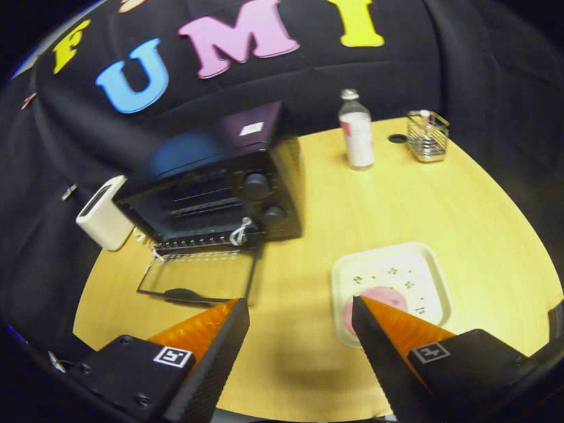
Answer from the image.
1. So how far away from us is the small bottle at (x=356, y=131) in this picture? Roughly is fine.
approximately 0.41 m
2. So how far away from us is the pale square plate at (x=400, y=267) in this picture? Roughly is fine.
approximately 0.29 m
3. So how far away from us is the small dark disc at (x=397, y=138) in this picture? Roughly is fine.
approximately 0.53 m
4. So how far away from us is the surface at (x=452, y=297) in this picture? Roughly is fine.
approximately 0.22 m
